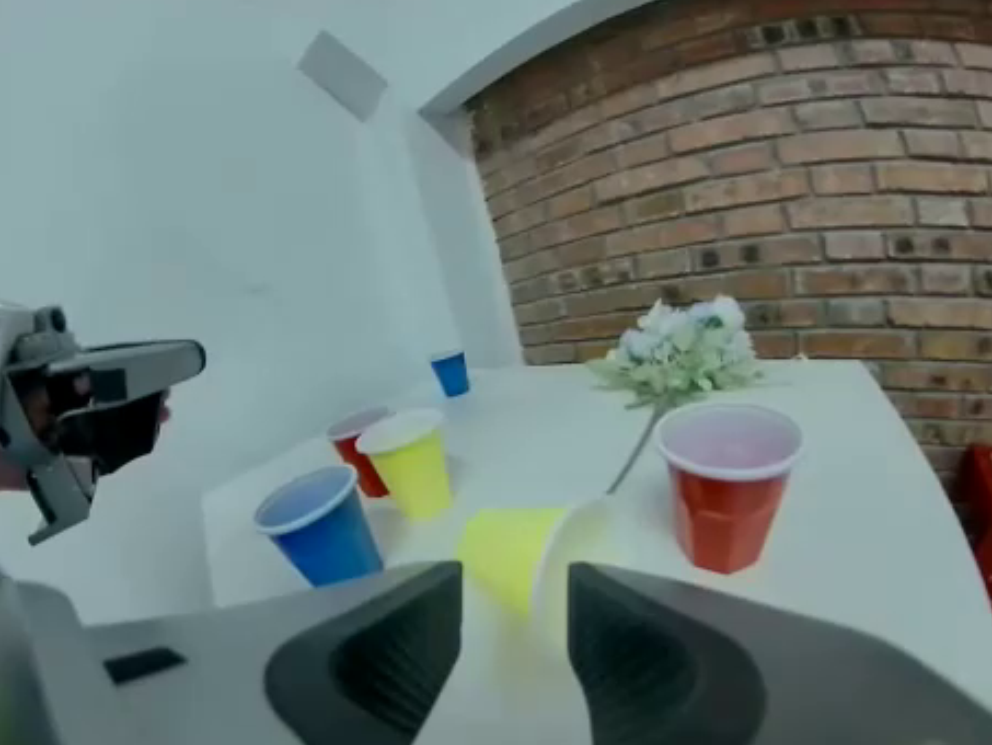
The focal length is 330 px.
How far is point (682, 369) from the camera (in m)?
0.343
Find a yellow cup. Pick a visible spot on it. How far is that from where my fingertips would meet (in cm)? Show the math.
Where the fingertips would meet: pixel (496, 555), depth ≈ 10.7 cm
Yellow cup: pixel (417, 463), depth ≈ 24.3 cm
Ahead = object depth - fingertip depth = 24.3 - 10.7 = 13.6 cm
Right of the fingertips ≈ -6.9 cm
Down from the fingertips ≈ -0.5 cm
Straight-line distance = √(ahead² + right² + down²) = √(13.6² + (-6.9)² + (-0.5)²) = 15.3 cm
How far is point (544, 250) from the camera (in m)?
0.770
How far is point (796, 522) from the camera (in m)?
0.162
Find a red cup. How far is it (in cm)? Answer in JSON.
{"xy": [732, 480], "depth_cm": 12.3}
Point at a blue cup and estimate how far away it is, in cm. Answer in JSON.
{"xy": [320, 529], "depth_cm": 16.4}
